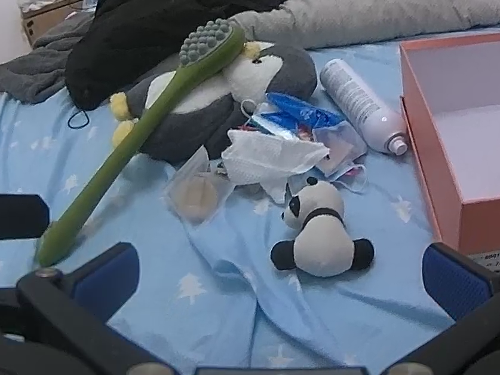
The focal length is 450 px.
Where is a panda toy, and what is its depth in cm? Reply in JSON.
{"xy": [322, 250], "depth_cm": 40.5}
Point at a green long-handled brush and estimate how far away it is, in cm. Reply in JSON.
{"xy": [212, 47], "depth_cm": 62.7}
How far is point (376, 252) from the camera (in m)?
0.441
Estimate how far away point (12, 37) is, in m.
1.782
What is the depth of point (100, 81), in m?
0.836
